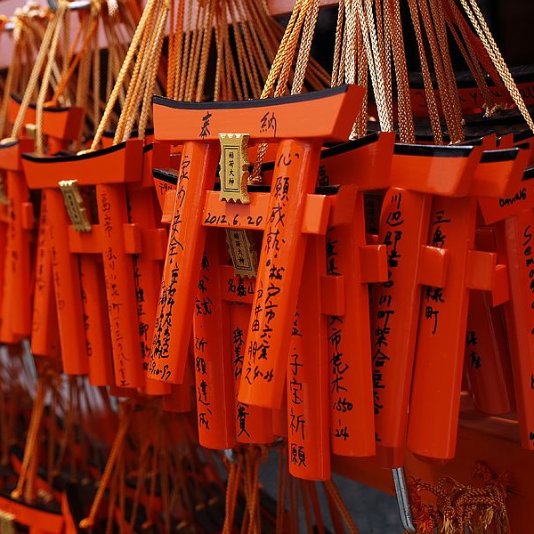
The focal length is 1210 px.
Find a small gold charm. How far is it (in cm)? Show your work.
Pixel: (234, 167)
Endpoints: (233, 133), (235, 201)
Size in pixels = √((235 − 233)² + (201 − 133)²) = 68 px
Physical size ≈ 3.4 cm
Depth = focal length × physical size / size in pixels = 1210 × 3.4 / 68 = 60.5 cm
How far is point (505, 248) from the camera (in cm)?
62.4
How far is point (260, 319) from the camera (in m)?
0.598
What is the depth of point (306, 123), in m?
0.581
